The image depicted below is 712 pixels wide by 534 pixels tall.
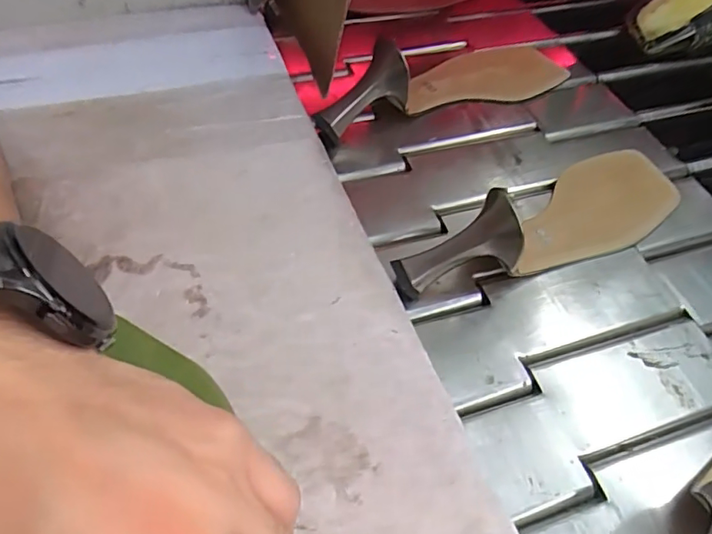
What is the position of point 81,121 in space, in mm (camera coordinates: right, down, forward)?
(-176, -93, 356)

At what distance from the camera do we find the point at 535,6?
60.6 centimetres

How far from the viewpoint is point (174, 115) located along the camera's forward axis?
0.365 metres

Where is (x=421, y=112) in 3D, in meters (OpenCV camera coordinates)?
(0.055, -0.128, 0.464)

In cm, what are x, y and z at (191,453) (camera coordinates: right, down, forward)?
(-4.6, 5.2, 15.6)

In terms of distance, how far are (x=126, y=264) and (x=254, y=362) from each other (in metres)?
0.091

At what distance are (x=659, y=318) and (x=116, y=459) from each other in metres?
0.345

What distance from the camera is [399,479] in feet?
0.785

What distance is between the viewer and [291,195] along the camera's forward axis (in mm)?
329

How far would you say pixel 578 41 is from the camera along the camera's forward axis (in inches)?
22.50

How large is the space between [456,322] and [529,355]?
4.8 centimetres

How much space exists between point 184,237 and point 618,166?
0.344 meters

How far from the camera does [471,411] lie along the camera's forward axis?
31.9 centimetres

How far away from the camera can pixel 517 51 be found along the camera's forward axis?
0.536 meters

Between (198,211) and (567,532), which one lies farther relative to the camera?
(198,211)

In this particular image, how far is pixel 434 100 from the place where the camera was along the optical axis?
18.64 inches

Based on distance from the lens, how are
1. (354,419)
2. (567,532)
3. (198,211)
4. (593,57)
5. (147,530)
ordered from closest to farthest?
(147,530), (354,419), (567,532), (198,211), (593,57)

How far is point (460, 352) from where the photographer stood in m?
0.340

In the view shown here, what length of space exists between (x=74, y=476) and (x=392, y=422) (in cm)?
14.7

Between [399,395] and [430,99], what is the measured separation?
295 millimetres

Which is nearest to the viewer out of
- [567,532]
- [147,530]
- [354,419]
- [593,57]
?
[147,530]

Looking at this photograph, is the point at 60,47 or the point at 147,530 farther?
the point at 60,47

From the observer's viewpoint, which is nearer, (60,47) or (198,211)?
(198,211)
